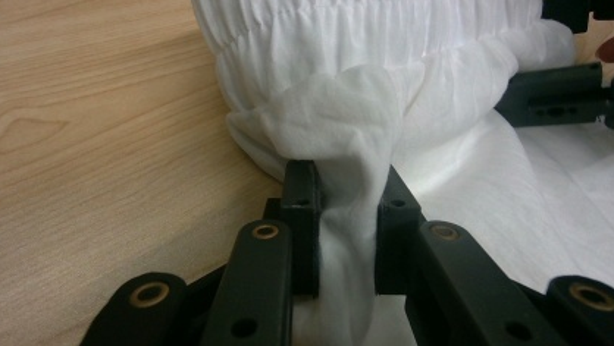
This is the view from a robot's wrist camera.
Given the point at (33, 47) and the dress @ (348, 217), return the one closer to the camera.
The closer one is the dress @ (348, 217).
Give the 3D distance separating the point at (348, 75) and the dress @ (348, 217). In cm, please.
I'd say 4.0 centimetres.
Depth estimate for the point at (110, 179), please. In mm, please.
Approximately 99 millimetres.
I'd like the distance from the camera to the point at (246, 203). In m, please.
It's about 0.102 metres away.
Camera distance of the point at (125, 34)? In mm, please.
I'd estimate 125 millimetres.
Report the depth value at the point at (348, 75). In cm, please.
The point at (348, 75) sits about 8.9 centimetres away.
